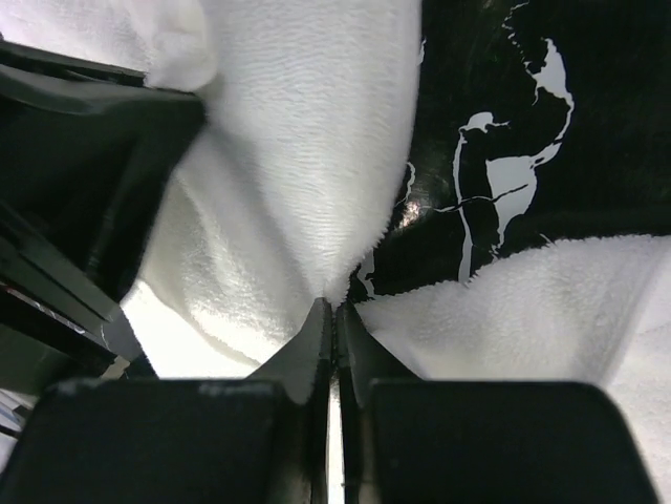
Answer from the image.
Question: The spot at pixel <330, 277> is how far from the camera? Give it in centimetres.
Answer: 15 cm

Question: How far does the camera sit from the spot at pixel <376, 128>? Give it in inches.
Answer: 5 in

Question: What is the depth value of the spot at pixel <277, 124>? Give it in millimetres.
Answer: 134 mm

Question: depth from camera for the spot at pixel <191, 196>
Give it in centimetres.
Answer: 16 cm

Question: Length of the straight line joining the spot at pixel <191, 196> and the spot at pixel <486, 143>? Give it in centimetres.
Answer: 11 cm

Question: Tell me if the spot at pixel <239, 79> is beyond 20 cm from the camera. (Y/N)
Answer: N

